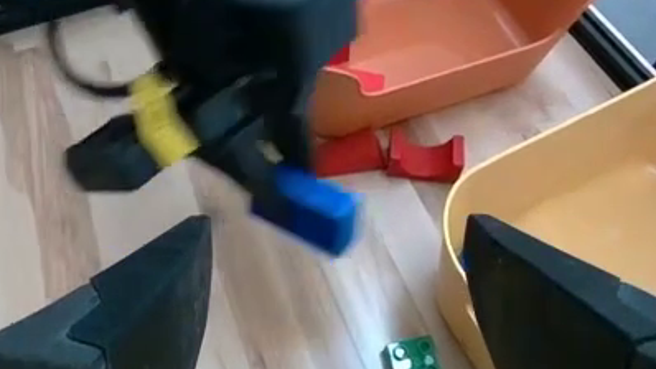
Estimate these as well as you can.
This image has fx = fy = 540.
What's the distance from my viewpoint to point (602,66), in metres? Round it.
It's 0.53 m away.

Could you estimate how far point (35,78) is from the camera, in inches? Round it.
Roughly 20 in from the viewpoint.

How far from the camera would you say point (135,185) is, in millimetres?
Maybe 216 mm.

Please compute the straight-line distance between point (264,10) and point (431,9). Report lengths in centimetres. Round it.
Roughly 38 cm in a straight line.

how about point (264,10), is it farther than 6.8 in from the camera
Yes.

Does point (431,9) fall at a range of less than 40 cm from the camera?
No.

